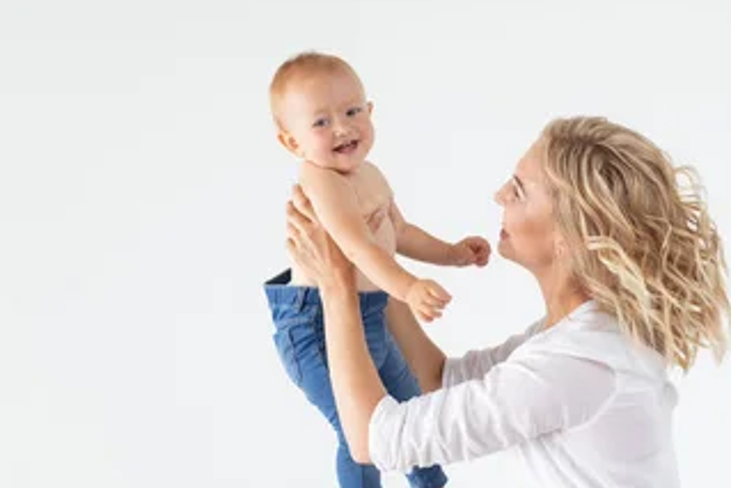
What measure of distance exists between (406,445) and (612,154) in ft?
1.57

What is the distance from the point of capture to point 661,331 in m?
2.51

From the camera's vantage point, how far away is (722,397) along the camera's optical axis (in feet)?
12.6

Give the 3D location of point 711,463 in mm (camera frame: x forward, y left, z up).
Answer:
(3878, -732, -466)

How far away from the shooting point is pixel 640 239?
247 cm

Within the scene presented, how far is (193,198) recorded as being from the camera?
4.03 m

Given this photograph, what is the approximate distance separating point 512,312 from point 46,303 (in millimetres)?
1025

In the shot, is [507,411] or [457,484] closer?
[507,411]

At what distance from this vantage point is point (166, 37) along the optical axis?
3982 millimetres

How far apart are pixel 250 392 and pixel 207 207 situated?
1.39ft

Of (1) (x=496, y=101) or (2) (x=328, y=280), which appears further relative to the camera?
(1) (x=496, y=101)

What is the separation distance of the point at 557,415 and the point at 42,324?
194 cm

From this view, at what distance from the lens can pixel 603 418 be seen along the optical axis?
246 cm

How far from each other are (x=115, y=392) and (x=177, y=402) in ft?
0.46

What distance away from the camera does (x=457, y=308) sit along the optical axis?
4014mm

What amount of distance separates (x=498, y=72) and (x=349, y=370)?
1.54 metres

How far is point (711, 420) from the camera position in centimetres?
387

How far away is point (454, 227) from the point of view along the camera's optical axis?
3.92 meters

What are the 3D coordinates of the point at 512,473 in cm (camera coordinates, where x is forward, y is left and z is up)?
(406, -32, -51)

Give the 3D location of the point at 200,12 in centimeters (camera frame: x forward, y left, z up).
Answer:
(397, 35, 49)

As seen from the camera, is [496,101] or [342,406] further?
[496,101]
